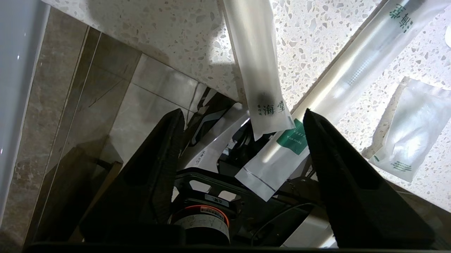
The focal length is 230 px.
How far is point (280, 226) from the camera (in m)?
0.386
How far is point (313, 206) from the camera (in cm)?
40.2
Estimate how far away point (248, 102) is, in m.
0.193
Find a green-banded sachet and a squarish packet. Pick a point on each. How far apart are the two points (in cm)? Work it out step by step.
Green-banded sachet: at (352, 77), depth ≈ 19.5 cm
Squarish packet: at (412, 134), depth ≈ 20.9 cm
Offset across the image ≈ 8.0 cm
Depth offset = 20.9 − 19.5 = 1.4 cm
Straight-line distance = √(offset across the image² + depth offset²) = √(8.0² + 1.4²) = 8.1 cm
